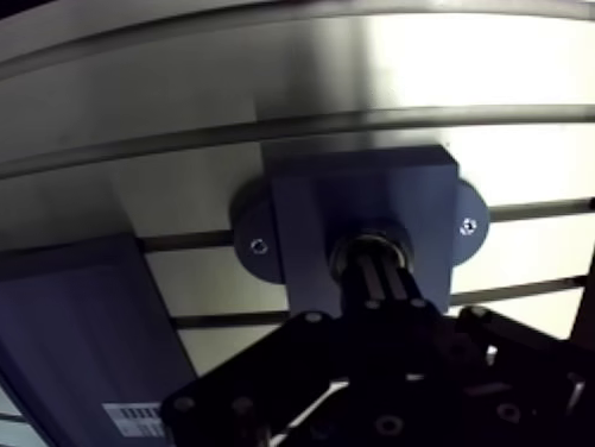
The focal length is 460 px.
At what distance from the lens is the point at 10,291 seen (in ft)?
0.74

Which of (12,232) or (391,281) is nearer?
(391,281)

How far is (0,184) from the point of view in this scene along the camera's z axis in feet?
0.66

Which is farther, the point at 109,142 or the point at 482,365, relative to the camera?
the point at 109,142

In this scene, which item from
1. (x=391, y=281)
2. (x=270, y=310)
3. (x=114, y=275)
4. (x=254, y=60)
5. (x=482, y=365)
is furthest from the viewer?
(x=270, y=310)

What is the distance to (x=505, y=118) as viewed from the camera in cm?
19.2

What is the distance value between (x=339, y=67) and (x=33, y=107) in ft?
0.46

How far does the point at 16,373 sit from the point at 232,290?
16.8cm

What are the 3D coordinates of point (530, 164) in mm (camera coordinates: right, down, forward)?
(111, -28, 197)

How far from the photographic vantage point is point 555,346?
110 mm

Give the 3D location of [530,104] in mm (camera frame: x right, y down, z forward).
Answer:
(109, -56, 189)

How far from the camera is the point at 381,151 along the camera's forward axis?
0.626 ft

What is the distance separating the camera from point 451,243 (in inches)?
7.34

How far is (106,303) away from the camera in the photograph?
8.98 inches

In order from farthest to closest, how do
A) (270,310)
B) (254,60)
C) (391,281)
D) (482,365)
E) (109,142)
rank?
(270,310) → (109,142) → (254,60) → (391,281) → (482,365)

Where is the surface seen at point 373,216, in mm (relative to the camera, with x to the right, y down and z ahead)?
(30, -3, 181)

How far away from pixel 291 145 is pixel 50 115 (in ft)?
0.37

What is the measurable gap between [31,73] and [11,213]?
0.08m

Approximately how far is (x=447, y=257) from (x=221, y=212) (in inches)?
4.07

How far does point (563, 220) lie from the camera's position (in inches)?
8.29

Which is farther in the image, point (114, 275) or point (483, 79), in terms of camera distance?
point (114, 275)

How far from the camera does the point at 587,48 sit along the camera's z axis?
169 mm

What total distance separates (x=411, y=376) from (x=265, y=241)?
11.2cm
